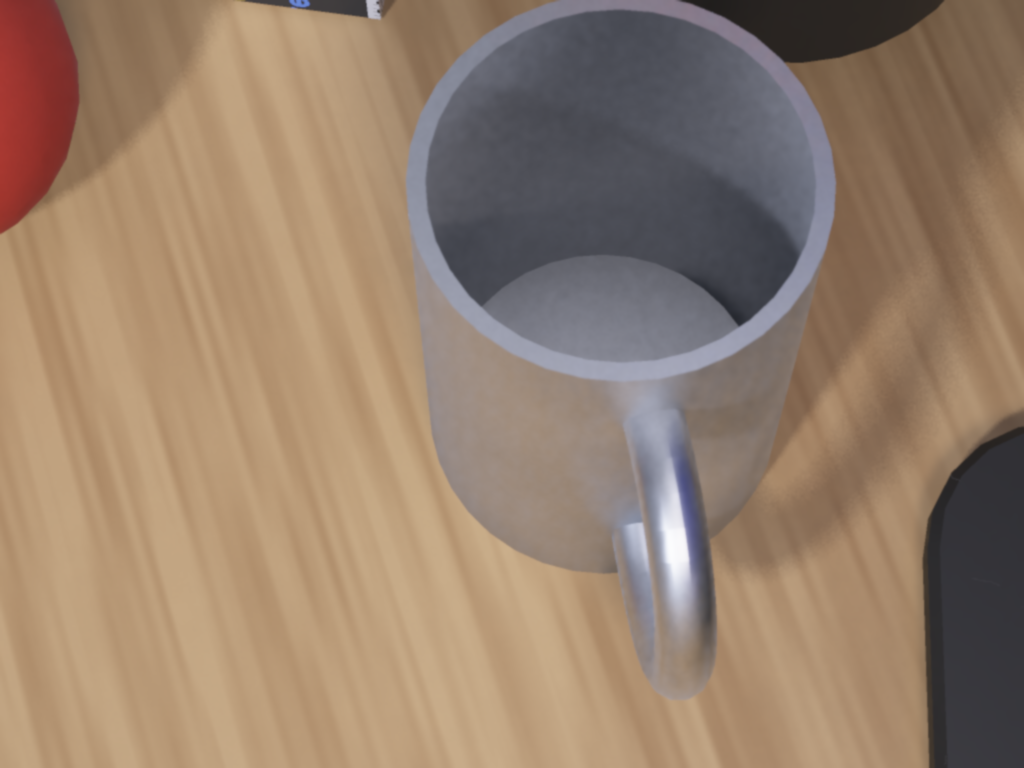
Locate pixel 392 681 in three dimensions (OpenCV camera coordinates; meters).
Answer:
(-0.022, 0.054, 0.455)

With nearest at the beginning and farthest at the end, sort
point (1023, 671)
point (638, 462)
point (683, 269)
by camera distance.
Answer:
point (638, 462)
point (1023, 671)
point (683, 269)

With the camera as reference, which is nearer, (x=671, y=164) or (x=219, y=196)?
(x=671, y=164)

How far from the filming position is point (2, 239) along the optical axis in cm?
48.7

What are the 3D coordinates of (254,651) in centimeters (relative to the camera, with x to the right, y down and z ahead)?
(-4.7, 4.9, 45.7)

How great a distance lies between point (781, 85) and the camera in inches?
15.27

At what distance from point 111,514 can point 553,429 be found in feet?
0.36

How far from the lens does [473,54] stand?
390mm

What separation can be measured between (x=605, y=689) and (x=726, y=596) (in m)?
0.03

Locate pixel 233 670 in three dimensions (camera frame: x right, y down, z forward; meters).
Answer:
(-0.051, 0.052, 0.456)

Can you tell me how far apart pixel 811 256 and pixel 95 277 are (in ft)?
0.54

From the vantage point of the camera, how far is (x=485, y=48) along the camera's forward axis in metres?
0.39

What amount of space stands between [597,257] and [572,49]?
0.08 m

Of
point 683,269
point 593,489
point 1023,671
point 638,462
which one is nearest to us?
point 638,462

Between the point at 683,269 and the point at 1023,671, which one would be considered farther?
the point at 683,269

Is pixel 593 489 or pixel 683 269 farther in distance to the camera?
pixel 683 269

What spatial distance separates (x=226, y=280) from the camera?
48.4 centimetres

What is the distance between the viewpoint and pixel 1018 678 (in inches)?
17.49

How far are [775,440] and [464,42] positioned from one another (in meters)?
0.10

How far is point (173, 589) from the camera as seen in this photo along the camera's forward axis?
1.515ft

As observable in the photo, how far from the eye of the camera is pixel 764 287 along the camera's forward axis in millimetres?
446

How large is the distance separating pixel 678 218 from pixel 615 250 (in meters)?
0.02

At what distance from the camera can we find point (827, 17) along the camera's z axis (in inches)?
19.06
